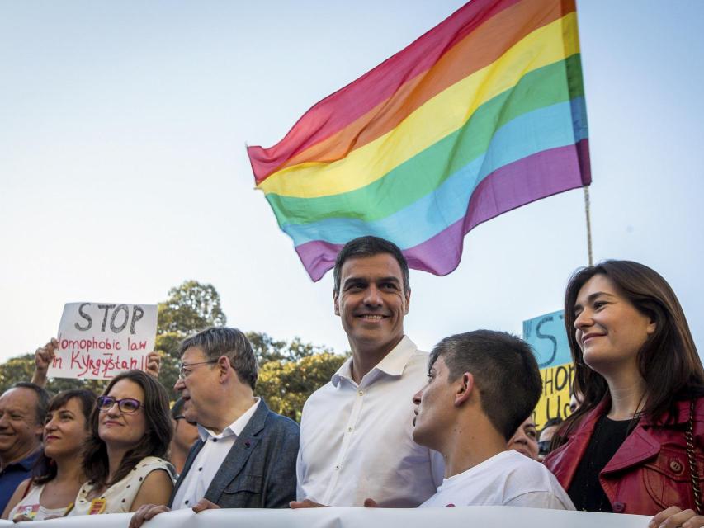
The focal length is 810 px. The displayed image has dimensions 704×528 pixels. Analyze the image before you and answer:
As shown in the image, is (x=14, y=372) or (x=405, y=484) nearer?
(x=405, y=484)

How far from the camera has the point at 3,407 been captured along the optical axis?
5.60 metres

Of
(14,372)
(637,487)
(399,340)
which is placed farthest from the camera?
(14,372)

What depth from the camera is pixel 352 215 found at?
620 cm

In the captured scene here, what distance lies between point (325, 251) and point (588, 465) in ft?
11.2

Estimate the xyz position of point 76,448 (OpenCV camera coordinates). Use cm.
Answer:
(-164, 110, 483)

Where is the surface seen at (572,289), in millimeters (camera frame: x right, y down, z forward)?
(952, 112, 3498)

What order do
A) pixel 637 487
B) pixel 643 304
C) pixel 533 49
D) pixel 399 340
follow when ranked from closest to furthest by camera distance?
pixel 637 487 < pixel 643 304 < pixel 399 340 < pixel 533 49

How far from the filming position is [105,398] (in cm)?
450

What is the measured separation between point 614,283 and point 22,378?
87.6 ft

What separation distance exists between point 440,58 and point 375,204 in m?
1.22

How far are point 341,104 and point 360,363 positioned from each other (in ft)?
11.0

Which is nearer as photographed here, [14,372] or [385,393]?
[385,393]

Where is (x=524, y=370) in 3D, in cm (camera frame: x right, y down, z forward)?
(63, 39, 295)

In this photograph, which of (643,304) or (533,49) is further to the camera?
(533,49)

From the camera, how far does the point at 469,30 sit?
605cm

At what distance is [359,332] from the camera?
3.72m

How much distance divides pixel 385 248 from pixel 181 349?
4.51 feet

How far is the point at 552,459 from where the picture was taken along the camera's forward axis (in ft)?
10.6

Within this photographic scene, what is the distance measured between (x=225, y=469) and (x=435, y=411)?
1.36 metres

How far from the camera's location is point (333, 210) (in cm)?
625

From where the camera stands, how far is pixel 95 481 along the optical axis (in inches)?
176

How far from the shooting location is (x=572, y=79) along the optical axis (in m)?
5.45
